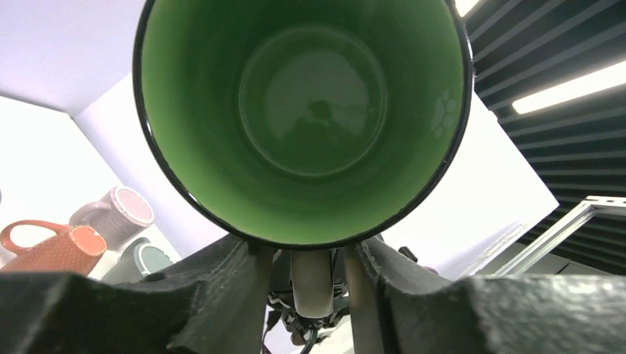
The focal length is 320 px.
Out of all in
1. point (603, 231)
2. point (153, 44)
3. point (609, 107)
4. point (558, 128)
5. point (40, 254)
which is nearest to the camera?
point (153, 44)

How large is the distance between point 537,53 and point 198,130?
8.462 ft

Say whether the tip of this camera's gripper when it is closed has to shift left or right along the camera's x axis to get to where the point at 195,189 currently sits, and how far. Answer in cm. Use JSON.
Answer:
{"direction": "left", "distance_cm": 3.1}

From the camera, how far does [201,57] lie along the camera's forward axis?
0.114 metres

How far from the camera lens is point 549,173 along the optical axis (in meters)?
2.942

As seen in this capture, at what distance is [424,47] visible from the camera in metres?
0.104

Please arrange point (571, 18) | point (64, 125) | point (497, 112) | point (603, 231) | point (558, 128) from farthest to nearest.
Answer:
point (603, 231), point (497, 112), point (558, 128), point (571, 18), point (64, 125)

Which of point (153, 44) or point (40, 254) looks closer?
point (153, 44)

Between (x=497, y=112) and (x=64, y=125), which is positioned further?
(x=497, y=112)

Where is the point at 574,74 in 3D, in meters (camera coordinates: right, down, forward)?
(1.621, -0.673, 1.995)

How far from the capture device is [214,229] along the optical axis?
84.6 cm

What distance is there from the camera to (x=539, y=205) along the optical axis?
94.8 cm

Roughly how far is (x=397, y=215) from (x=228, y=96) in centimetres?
8.7

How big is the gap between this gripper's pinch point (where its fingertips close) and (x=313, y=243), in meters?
0.054

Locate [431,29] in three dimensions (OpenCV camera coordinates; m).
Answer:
(0.034, -0.045, 0.095)

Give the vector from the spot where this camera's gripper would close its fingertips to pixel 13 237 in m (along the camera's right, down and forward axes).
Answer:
(-0.427, 0.064, 0.301)

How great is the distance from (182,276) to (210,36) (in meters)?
0.083

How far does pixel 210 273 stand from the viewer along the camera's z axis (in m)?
0.076

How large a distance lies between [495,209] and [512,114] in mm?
2044

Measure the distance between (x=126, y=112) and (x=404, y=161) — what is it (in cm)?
92.1

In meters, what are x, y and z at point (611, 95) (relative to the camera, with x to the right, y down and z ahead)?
(1.767, -0.513, 1.905)

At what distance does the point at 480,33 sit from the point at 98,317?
279.2cm

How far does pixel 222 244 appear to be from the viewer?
10.2cm

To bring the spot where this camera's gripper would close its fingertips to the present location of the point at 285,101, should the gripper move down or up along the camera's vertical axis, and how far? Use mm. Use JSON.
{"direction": "up", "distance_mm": 53}

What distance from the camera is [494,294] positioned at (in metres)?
0.032

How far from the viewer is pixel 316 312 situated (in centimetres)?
12.3

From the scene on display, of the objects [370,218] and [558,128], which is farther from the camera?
[558,128]
